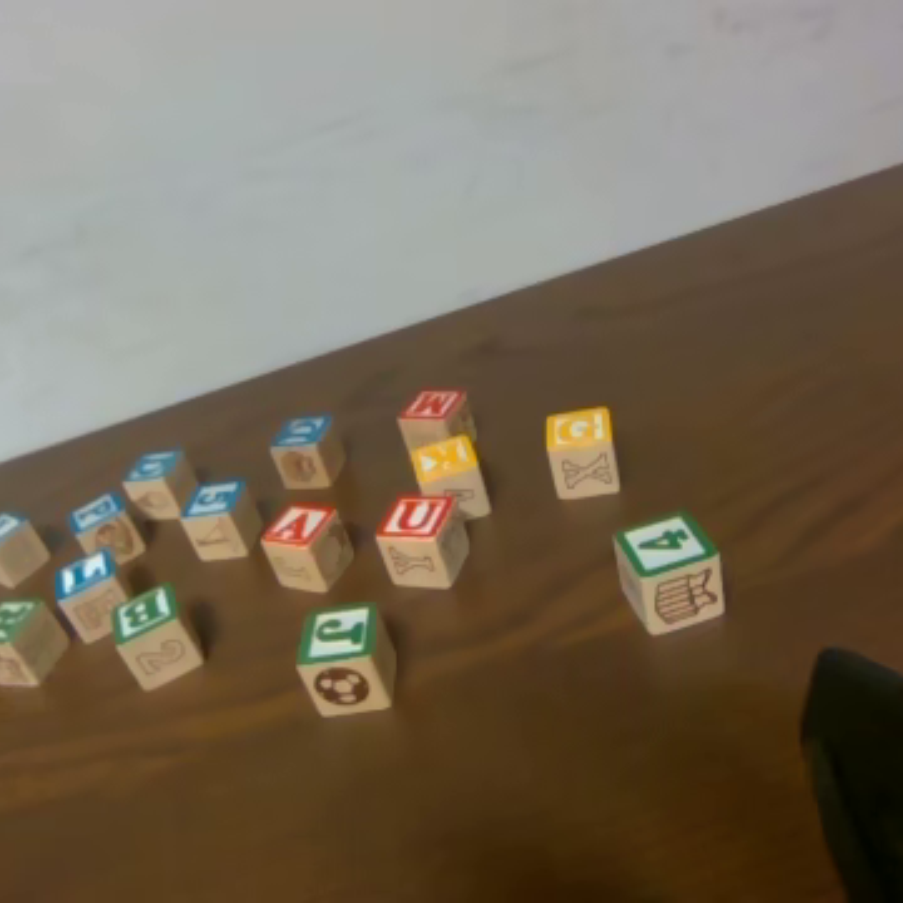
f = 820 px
Prompt: Right or left: which way would the wooden block at (x=156, y=638) need to move to be horizontally centred in the frame?
Response: Right

Prompt: To get to the yellow block at (x=580, y=427) in this view, which way must the wooden block at (x=156, y=638) slide, left or right?
Response: Right

Prompt: Considering only the vertical axis of the image, is the yellow block at (x=580, y=427) down or up from the wooden block at (x=156, y=638)?
Response: Up

